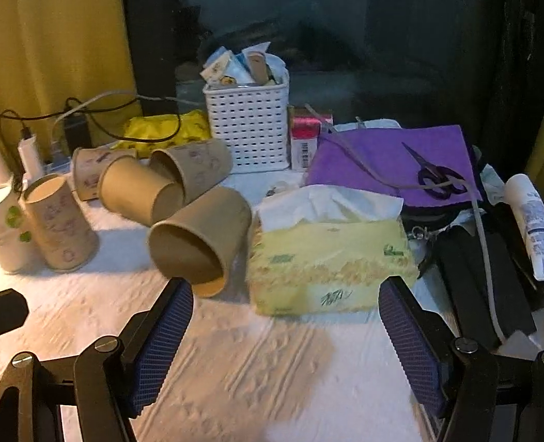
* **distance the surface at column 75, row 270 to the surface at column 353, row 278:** 0.267m
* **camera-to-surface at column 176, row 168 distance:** 0.339m
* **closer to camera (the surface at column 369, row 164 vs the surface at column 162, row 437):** the surface at column 162, row 437
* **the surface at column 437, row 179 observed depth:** 0.317m
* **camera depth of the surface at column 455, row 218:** 0.283m
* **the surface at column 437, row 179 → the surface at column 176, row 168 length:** 0.291m
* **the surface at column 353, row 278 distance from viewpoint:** 0.212m
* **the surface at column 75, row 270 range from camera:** 0.281m
